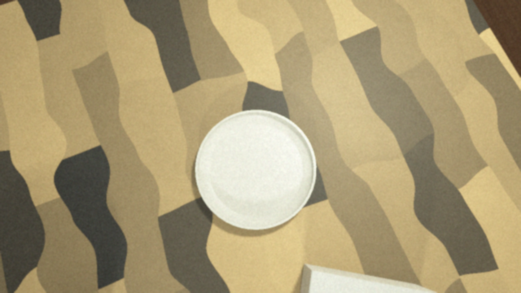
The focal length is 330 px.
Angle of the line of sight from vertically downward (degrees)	13
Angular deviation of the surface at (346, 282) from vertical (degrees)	90
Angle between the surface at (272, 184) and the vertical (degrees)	90
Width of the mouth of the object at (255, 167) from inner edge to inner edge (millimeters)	127
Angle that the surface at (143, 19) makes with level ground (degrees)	0
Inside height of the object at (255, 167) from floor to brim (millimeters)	12
